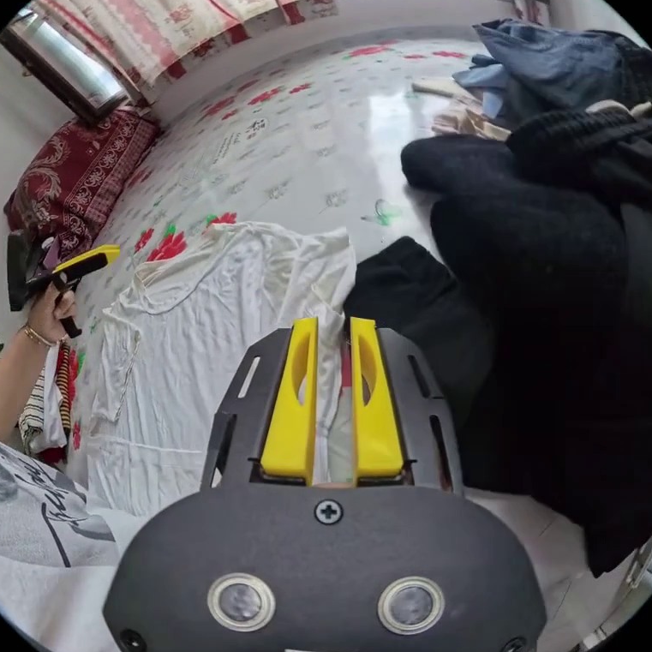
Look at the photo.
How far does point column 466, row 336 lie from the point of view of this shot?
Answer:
Looks like 17.3 cm.
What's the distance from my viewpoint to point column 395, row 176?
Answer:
The depth is 32.7 cm.
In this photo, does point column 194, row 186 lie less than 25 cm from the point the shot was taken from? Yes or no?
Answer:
no
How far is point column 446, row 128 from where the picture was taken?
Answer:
Depth: 31.5 cm.
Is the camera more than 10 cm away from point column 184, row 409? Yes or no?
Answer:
yes
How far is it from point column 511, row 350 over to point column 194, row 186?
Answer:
Just about 76.1 cm.
